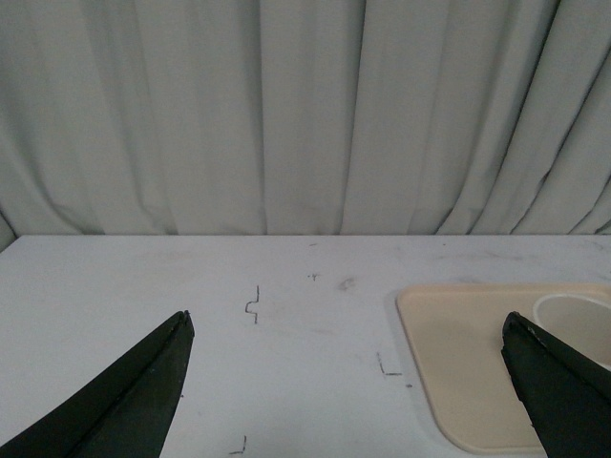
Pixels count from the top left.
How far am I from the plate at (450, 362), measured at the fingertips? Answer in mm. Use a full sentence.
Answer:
Right now, the plate at (450, 362) is 357 mm from the gripper tips.
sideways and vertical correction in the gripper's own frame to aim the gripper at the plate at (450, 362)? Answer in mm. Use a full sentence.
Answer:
To line the gripper up with the plate at (450, 362) in its own frame, it should move 147 mm to the right and 252 mm down.
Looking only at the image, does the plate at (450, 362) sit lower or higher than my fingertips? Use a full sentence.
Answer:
The plate at (450, 362) is lower in the image.
